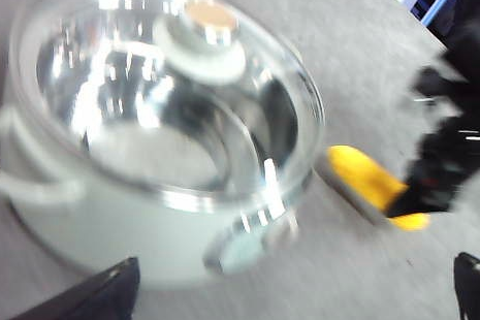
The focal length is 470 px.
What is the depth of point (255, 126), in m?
0.482
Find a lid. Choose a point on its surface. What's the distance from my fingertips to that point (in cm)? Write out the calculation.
Where the fingertips would meet: at (297, 270), depth ≈ 13.3 cm
Lid: at (153, 80), depth ≈ 45.9 cm
Forward = object depth − fingertip depth = 45.9 − 13.3 = 32.6 cm
Right of the fingertips ≈ -14.1 cm
Down from the fingertips ≈ -12.1 cm
Distance = √(forward² + right² + down²) = √(32.6² + (-14.1)² + (-12.1)²) = 37.5 cm
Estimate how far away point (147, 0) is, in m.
0.419
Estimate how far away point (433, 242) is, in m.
0.592
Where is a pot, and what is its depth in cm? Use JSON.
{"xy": [158, 124], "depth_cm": 49.2}
